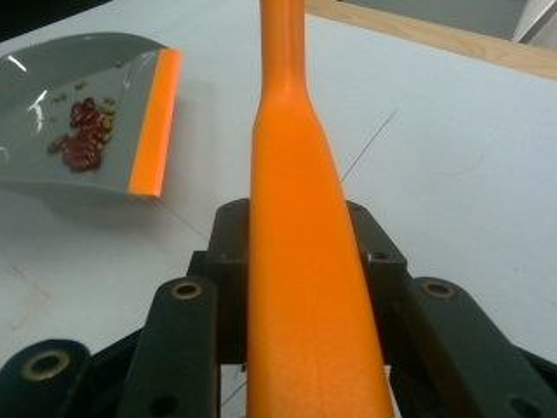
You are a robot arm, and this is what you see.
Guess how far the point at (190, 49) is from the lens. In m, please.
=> Approximately 0.394 m.
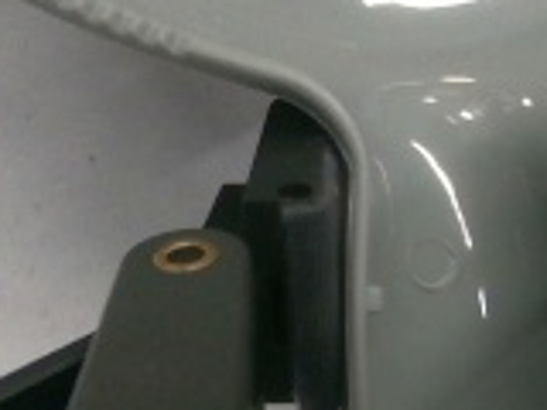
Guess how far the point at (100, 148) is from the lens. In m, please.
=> Approximately 0.148 m.
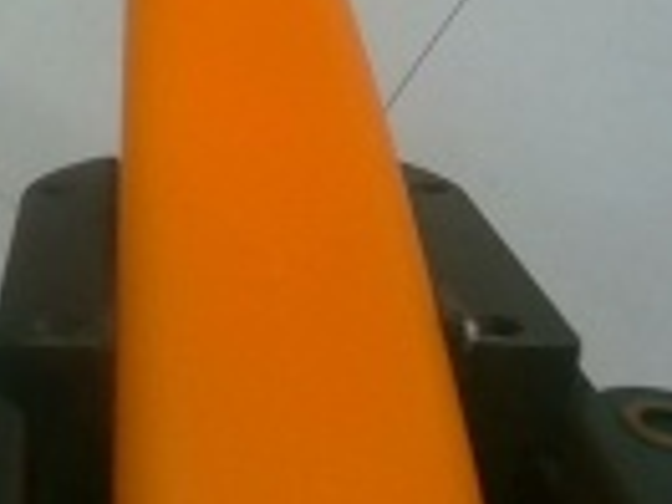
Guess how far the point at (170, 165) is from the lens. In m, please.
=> Approximately 0.088 m.
